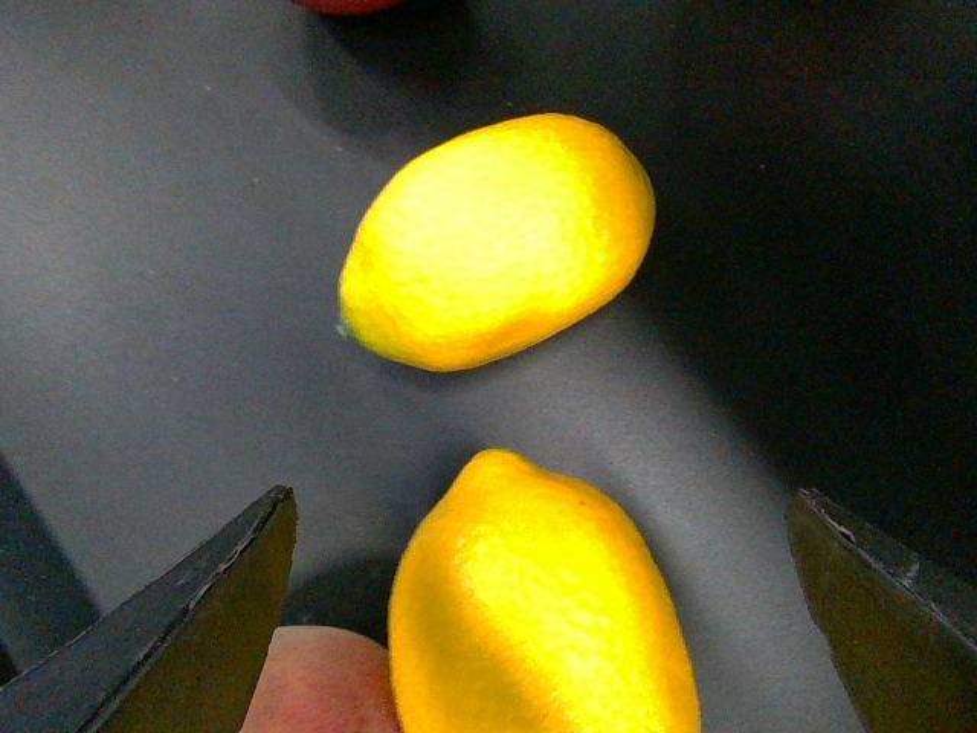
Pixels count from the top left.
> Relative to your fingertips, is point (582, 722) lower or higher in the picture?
lower
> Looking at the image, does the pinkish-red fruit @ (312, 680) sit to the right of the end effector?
nope
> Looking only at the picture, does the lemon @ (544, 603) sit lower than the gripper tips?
yep
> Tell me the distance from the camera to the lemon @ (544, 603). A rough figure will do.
~0.12 m
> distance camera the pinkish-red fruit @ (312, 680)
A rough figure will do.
~0.12 m
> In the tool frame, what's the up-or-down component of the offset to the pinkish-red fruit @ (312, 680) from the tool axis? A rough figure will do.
down by 0.05 m
